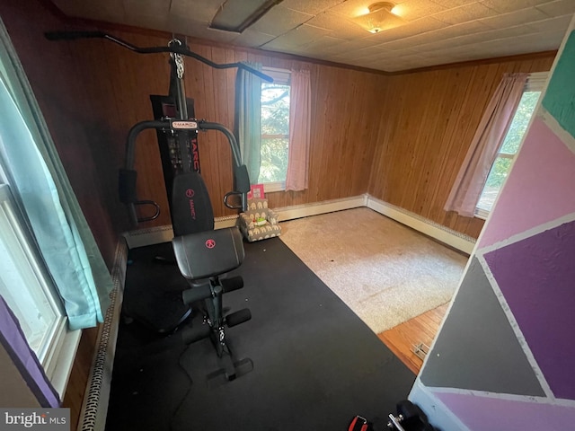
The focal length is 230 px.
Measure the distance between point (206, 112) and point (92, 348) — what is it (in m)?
2.20

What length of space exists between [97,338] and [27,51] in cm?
158

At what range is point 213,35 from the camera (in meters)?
2.10

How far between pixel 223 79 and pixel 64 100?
4.50 ft

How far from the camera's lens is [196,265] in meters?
1.23

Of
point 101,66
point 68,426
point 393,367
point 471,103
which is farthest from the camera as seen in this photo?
point 471,103

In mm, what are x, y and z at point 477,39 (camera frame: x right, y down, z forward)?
(1497, -1391, 1818)

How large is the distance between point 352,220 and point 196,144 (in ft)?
8.23

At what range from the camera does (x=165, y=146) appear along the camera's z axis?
186 centimetres

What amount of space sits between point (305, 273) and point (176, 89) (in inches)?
73.6

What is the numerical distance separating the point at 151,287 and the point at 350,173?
121 inches

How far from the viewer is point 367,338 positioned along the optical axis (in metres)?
1.65

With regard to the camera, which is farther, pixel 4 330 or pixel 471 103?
pixel 471 103

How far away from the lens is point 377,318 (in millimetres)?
1818

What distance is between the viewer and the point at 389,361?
4.92 feet

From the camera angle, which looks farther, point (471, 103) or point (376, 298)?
point (471, 103)

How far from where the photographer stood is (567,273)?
631 mm

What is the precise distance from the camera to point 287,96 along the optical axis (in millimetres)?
2848

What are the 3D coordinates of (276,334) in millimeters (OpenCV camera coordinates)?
(-80, 848, 1645)

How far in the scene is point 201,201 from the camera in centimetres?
184

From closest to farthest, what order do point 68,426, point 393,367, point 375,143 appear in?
point 68,426 < point 393,367 < point 375,143

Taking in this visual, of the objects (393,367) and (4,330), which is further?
(393,367)

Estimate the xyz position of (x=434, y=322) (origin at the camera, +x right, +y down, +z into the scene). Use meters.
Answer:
(1.14, 0.83, 1.78)
